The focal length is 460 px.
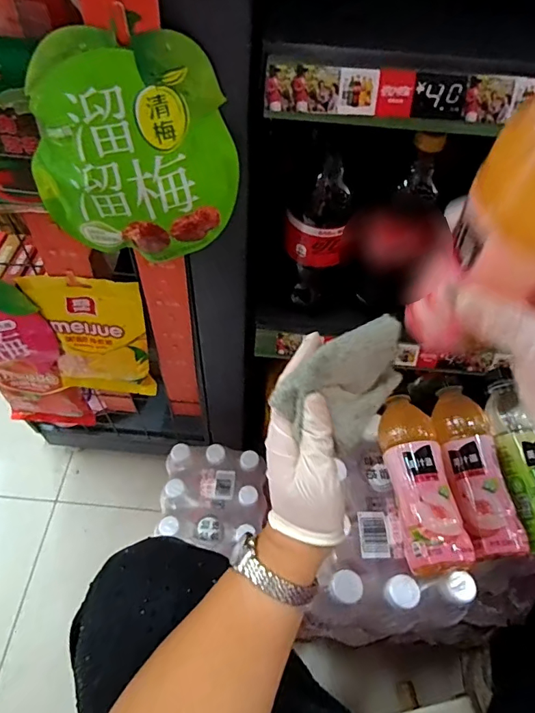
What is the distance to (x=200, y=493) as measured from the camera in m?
0.727

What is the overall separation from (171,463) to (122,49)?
1.969 feet

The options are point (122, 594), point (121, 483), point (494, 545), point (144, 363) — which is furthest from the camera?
point (121, 483)

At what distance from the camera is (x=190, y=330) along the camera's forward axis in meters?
0.597

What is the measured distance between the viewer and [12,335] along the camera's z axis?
0.574 meters

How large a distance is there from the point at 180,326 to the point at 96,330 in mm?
104

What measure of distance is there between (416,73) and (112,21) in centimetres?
21.6

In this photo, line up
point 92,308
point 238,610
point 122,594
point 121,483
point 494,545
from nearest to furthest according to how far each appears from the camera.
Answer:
point 238,610 → point 122,594 → point 494,545 → point 92,308 → point 121,483

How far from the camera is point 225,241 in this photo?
471mm

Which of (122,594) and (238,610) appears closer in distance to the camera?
(238,610)

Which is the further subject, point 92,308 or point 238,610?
point 92,308

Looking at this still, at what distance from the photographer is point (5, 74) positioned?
0.333 m

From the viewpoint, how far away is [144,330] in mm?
586

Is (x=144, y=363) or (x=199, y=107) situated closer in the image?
(x=199, y=107)

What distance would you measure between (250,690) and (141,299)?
39.9 cm

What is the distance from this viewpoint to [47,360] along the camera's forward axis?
2.026 feet

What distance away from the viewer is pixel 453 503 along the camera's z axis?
467mm

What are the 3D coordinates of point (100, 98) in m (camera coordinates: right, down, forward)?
(-0.118, -0.183, 0.326)

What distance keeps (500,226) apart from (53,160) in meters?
0.332

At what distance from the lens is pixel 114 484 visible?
1001 mm

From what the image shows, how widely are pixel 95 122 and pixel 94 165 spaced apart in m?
0.030

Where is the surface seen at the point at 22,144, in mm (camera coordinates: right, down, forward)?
(-197, -171, 370)

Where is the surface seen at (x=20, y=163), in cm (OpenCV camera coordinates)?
(-20.6, -16.1, 38.4)
